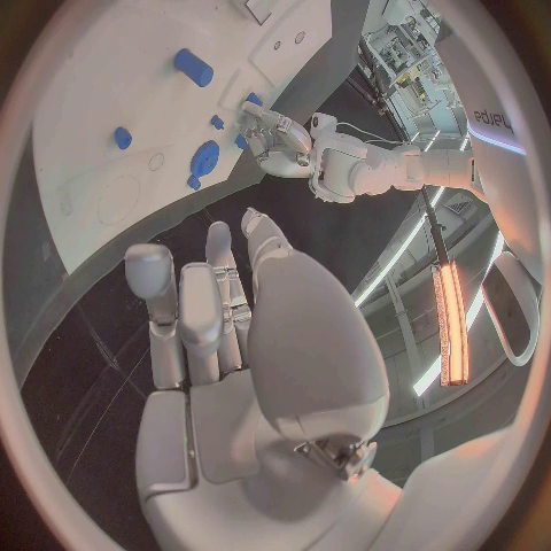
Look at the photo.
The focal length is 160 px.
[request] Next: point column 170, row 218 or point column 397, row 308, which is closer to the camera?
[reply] point column 170, row 218
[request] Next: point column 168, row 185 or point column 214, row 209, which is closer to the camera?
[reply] point column 168, row 185
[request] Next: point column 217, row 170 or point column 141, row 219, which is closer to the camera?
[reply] point column 141, row 219
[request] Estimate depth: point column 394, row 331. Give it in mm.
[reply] 2102mm
